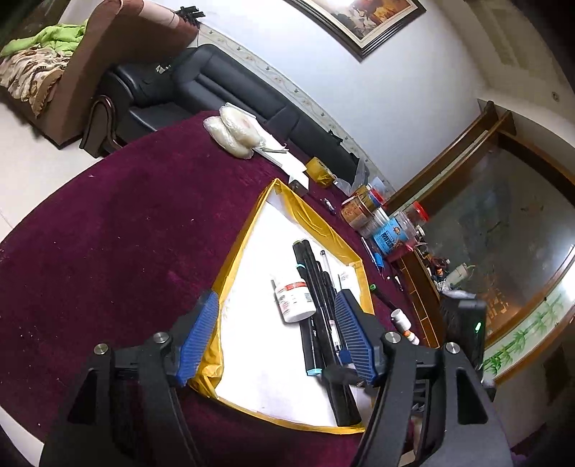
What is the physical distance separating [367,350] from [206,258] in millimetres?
163

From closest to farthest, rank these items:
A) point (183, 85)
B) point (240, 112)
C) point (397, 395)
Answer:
point (397, 395) < point (240, 112) < point (183, 85)

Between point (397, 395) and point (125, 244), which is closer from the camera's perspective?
point (397, 395)

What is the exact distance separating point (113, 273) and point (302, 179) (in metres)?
0.45

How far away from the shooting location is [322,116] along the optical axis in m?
1.60

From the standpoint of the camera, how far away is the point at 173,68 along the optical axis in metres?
1.06

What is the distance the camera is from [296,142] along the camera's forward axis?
1.50 metres

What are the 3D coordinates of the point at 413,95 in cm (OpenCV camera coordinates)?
(119.7, -124.1, 137.4)

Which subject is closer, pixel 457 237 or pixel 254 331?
pixel 254 331

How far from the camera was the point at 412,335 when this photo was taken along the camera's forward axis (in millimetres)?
445

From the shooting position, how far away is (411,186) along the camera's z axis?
1.68 meters

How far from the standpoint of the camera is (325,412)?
0.17m

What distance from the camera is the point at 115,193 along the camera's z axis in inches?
6.17

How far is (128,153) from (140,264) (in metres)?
0.14

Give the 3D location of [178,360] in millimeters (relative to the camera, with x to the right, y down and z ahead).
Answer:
(-35, 44, 64)

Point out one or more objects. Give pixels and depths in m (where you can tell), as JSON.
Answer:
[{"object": "tape roll", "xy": [320, 171], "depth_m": 0.686}, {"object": "yellow-rimmed white tray", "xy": [248, 230]}, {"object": "white pill bottle", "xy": [294, 301], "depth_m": 0.209}]

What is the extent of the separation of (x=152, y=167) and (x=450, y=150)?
2.21 m

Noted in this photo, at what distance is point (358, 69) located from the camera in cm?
132.0
